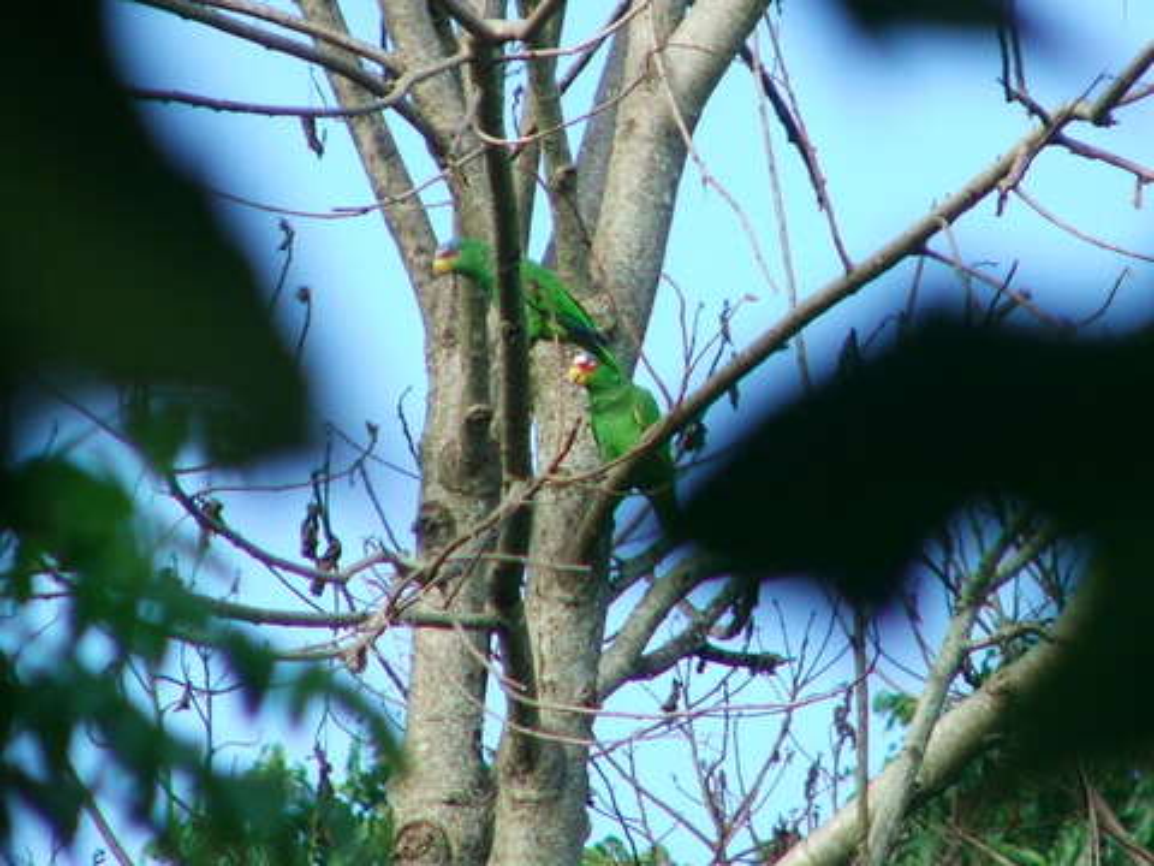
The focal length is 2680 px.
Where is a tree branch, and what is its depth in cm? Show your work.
Pixel: (813, 313)
Edges: (573, 535), (1068, 107)
Apparent size = √((1068 − 573)² + (535 − 107)²) = 654 px
Physical size ≈ 90.0 cm
Distance from the camera = focal length × physical size ÷ apparent size = 2680 × 90.0 ÷ 654 = 368.8 cm
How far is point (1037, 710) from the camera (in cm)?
203.2
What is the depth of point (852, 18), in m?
2.039
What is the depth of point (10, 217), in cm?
194.4
